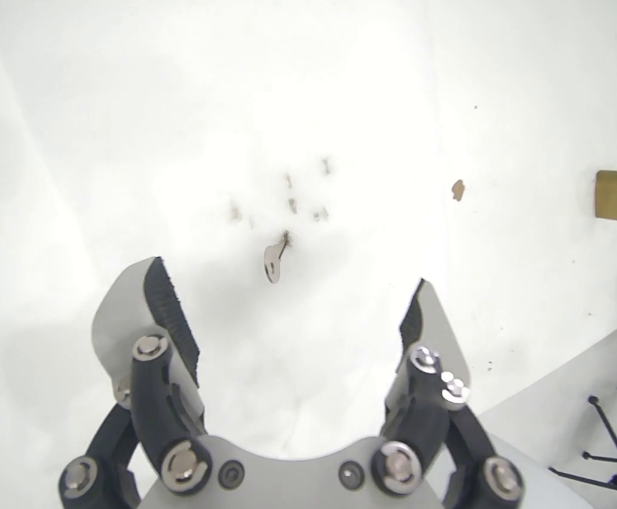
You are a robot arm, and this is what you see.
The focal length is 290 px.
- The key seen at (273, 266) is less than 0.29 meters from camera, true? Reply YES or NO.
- YES
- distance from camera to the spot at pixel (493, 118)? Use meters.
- 0.197 meters, roughly.
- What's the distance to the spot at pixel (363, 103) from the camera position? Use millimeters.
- It's 162 millimeters away.
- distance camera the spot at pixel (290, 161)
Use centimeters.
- That's 15.5 centimeters.
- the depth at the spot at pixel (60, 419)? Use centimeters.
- The depth is 14.2 centimeters.
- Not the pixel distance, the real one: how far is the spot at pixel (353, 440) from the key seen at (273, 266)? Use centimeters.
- Around 17.2 centimeters.
